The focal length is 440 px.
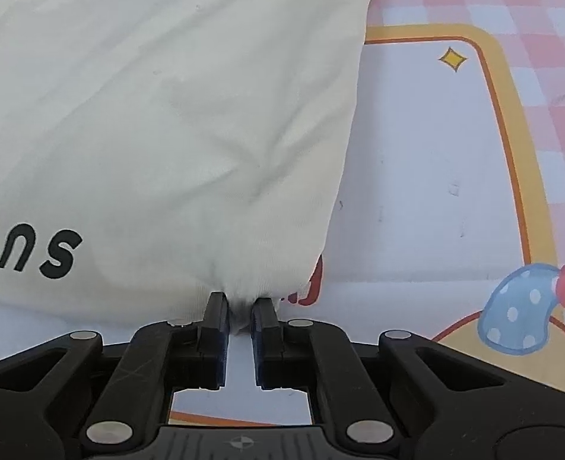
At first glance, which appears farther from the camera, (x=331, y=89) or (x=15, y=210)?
(x=15, y=210)

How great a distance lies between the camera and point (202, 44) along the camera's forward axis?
0.209 meters

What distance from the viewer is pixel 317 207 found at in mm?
159

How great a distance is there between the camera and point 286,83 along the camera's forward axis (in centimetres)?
18.4

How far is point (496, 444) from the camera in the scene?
53 millimetres

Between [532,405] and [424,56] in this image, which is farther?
[424,56]

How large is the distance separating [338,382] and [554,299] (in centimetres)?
12.6

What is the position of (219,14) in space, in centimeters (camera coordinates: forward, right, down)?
(21.7, -3.2, -11.6)

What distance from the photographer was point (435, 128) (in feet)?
0.634

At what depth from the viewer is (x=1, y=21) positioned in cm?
32.6

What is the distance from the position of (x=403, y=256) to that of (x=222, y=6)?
6.33 inches

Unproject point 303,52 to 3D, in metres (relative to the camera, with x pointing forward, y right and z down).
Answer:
(0.189, 0.011, -0.080)

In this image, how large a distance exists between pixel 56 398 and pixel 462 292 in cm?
14.6

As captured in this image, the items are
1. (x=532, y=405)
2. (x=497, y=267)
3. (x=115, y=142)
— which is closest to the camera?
(x=532, y=405)

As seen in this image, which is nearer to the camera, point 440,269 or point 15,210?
point 440,269

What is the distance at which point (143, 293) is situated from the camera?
159 mm

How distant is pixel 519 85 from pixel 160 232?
185mm

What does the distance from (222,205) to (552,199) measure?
0.141m

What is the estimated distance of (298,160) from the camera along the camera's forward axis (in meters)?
0.164

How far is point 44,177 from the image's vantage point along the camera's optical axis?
215 millimetres

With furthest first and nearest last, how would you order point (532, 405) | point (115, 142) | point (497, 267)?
point (115, 142)
point (497, 267)
point (532, 405)

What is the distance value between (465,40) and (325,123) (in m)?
0.112

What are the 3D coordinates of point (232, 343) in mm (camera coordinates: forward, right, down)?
(156, -17, 41)
